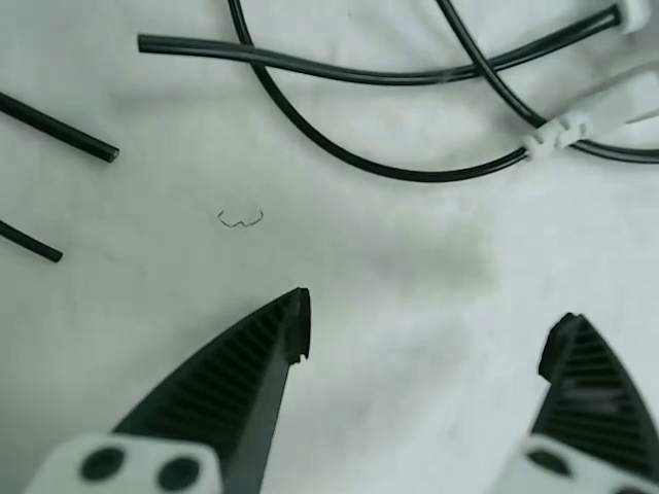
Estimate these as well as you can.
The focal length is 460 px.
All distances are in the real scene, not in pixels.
distance from pixel <172, 200> to pixel <270, 255> is roughly 0.031 m
From where the picture was taken, pixel <318, 352> is about 0.138 m away.
The distance between the lens and pixel <172, 200> is 0.131 m.
From the viewpoint of this photo, pixel <237, 269> is 0.134 m away.
For pixel <276, 348> versus pixel <344, 161>, closer to the camera is pixel <276, 348>.
